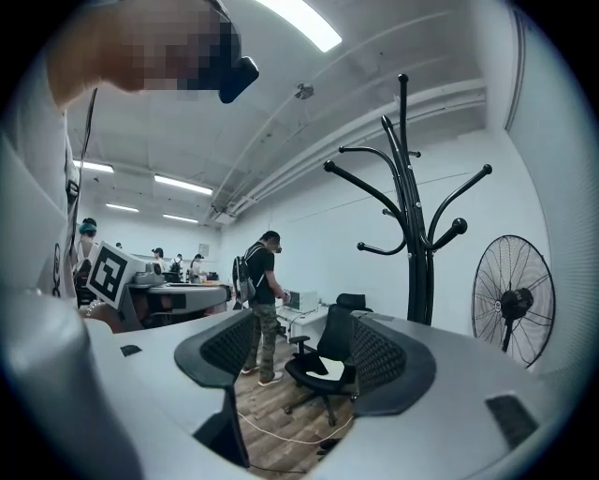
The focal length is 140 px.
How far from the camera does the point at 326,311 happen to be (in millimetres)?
1648

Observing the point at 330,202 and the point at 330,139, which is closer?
the point at 330,139

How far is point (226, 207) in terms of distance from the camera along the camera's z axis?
3.848 m

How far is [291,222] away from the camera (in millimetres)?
2558

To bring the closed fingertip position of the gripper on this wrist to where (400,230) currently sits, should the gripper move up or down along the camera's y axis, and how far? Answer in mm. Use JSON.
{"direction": "up", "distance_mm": 176}

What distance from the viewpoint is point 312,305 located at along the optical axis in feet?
5.571

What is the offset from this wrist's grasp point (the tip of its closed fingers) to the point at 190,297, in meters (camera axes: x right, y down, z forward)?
(-0.129, 0.016, 0.034)

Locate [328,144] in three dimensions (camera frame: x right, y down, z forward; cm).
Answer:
(34.2, -117.3, 148.1)

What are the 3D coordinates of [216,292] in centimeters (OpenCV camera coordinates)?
(-11.5, 7.0, 17.0)

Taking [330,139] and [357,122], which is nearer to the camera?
[357,122]

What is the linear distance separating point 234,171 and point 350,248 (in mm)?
3115

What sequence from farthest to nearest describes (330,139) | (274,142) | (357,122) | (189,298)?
1. (274,142)
2. (330,139)
3. (357,122)
4. (189,298)

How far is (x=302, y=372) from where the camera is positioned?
86.3 cm

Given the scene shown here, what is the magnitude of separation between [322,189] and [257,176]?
1.787m

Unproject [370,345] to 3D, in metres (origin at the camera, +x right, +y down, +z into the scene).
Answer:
(0.038, 0.057, 0.062)

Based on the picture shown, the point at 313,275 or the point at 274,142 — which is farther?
the point at 274,142

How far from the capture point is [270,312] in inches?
53.80

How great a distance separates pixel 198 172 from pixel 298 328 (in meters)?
4.028

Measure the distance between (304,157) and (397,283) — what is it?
1841 mm

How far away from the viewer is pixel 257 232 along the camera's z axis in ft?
11.369

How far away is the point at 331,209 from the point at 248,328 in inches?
79.16

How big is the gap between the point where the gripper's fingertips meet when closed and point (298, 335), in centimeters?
156.1

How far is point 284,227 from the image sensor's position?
2676 mm

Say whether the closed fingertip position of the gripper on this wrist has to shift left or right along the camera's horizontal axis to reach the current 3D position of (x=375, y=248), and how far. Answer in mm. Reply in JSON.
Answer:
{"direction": "right", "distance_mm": 182}

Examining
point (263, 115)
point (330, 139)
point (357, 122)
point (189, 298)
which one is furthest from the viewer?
point (263, 115)

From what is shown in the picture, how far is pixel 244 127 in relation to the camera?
2.031 meters

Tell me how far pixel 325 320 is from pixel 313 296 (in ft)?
1.270
